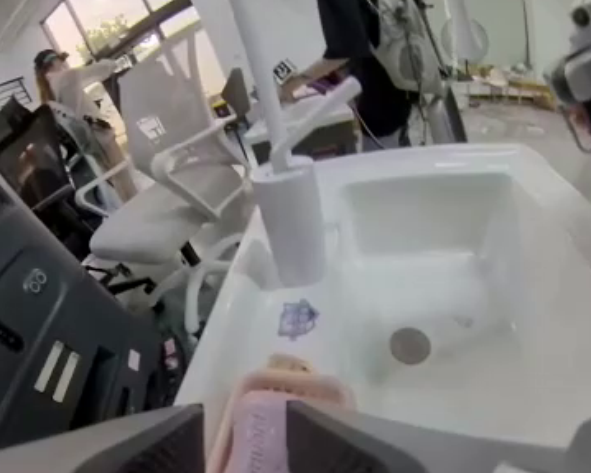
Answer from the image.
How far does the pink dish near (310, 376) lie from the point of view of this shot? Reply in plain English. Maybe 0.166m.
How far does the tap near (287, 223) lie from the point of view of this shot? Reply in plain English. Maybe 0.209m.
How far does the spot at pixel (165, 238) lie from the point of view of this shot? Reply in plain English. Maybe 0.548m.
